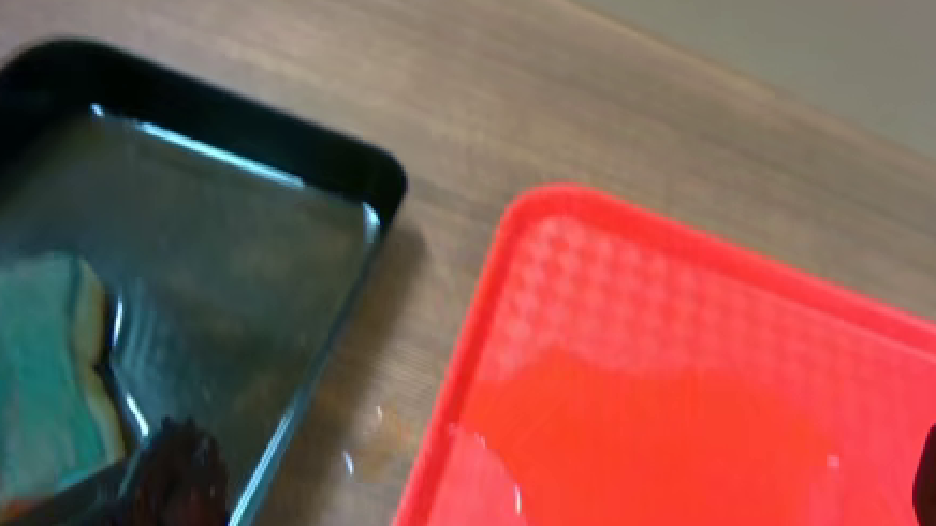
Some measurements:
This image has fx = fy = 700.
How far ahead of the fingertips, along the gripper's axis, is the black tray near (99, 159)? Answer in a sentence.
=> Ignoring sideways offset, the black tray near (99, 159) is ahead of the fingertips along the gripper's axis by 24.2 centimeters.
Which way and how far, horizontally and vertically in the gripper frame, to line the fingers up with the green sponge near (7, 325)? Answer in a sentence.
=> In gripper coordinates, pointing the fingers straight at the green sponge near (7, 325) calls for a shift of 20.6 centimeters left and 7.5 centimeters down.
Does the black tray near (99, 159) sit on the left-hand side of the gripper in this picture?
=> Yes
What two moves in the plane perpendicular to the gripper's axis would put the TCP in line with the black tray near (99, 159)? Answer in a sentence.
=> The alignment correction needed for the black tray near (99, 159) in the gripper's frame is 22.8 centimeters left and 5.0 centimeters down.
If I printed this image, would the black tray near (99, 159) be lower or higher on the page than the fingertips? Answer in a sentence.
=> In the image, the black tray near (99, 159) appears higher than the fingertips.
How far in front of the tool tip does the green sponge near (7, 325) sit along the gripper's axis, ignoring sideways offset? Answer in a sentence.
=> For the fingertips to be even with the green sponge near (7, 325), the arm must advance 13.9 centimeters.
